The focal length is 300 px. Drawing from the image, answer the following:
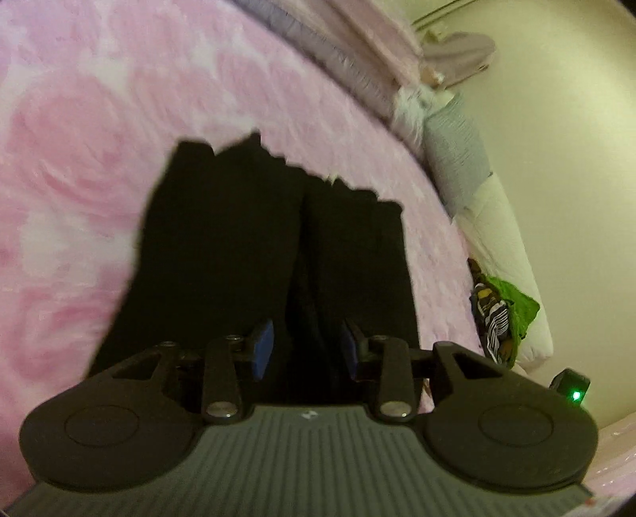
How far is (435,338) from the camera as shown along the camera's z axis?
486 millimetres

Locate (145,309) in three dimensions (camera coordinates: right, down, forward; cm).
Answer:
(-8.7, 3.1, 13.4)

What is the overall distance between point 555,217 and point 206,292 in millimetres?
1496

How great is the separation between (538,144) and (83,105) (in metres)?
1.768

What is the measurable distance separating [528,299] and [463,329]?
0.524 m

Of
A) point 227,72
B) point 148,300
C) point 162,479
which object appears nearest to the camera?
point 162,479

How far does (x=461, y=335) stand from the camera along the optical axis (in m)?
0.628

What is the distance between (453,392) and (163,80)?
309 millimetres

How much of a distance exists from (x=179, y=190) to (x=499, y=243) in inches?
49.73

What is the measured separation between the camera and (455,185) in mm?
1025

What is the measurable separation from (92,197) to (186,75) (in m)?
0.186

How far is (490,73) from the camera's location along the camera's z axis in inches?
54.28

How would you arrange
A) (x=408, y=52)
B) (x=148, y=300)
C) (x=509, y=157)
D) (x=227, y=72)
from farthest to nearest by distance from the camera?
1. (x=509, y=157)
2. (x=408, y=52)
3. (x=227, y=72)
4. (x=148, y=300)

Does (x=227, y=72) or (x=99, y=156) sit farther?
(x=227, y=72)

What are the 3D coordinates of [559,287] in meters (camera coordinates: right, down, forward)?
(1.098, 0.166, 0.937)

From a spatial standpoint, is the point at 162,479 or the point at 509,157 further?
the point at 509,157

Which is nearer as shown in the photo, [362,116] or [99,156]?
[99,156]

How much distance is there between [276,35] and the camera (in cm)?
47.4

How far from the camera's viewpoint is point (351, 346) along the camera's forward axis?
101mm

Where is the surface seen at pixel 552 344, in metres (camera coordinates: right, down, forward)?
(1.017, 0.395, 0.870)

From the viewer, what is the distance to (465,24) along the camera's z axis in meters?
1.491

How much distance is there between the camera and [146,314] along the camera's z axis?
133mm

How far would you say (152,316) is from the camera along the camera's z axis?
0.134m
